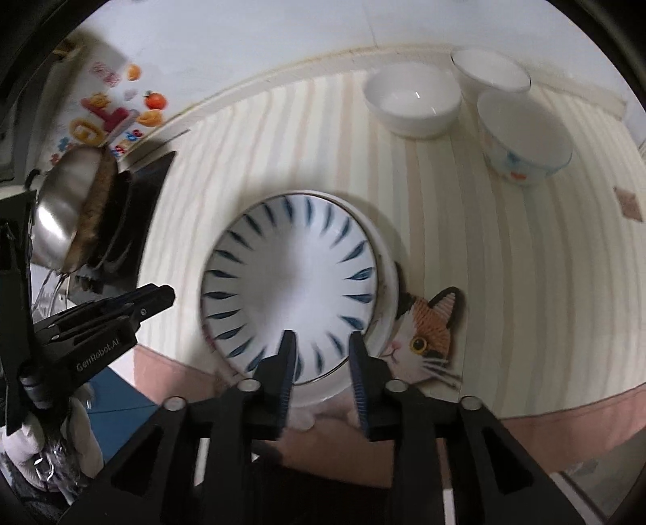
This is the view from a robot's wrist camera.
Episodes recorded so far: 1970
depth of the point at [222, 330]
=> about 10 inches
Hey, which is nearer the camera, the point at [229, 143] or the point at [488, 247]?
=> the point at [488, 247]
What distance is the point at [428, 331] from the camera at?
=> about 9 inches
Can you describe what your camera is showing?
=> A black gripper reaches over a table with a striped cloth, where a blue-patterned plate sits near a cat picture and some white bowls, with a metal pan off to the left.
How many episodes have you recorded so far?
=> 1970 episodes
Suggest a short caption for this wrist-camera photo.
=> Gripper above plates on striped tablecloth
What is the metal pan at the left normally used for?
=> Cooking food
